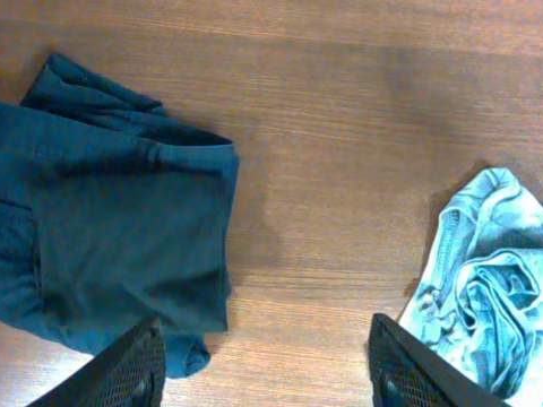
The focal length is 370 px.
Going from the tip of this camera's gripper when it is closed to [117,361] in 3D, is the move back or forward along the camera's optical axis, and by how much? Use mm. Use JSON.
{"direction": "back", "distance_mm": 27}

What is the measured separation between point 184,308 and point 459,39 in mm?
386

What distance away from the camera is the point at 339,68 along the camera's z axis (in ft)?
1.27

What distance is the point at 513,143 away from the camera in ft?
1.25

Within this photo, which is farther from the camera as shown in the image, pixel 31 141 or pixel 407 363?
pixel 31 141

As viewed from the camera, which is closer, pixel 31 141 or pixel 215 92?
pixel 31 141

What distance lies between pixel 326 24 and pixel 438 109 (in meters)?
0.15

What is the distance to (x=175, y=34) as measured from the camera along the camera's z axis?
1.292ft

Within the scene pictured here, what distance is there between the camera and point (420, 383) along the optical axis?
0.213 ft

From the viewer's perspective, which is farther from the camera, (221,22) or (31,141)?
(221,22)

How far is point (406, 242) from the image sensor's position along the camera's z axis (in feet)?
1.25

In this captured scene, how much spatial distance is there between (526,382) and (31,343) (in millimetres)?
523

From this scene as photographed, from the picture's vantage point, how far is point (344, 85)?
388 millimetres

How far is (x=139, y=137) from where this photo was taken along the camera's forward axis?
0.35 m

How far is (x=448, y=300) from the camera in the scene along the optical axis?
0.37 metres

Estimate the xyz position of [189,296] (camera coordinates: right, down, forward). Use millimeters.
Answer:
(-71, 81, 319)

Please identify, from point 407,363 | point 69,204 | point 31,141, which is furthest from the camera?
point 31,141

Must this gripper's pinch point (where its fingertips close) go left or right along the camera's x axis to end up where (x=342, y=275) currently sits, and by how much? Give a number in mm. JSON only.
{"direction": "right", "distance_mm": 75}

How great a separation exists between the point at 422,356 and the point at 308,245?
1.038ft

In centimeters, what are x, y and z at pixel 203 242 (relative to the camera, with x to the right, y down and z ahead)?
(-6.1, 3.4, 32.5)

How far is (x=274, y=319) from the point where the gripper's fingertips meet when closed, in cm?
30.3

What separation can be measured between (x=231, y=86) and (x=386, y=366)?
1.165 feet

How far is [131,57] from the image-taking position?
1.293 feet

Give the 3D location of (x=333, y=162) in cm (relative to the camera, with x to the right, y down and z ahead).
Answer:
(6.4, -4.3, 38.6)

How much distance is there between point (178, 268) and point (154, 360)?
241 millimetres

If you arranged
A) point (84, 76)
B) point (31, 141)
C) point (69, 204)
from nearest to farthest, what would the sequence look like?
point (69, 204) < point (31, 141) < point (84, 76)

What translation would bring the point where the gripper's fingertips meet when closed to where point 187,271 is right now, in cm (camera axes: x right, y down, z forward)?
(-7.3, 2.6, 22.7)
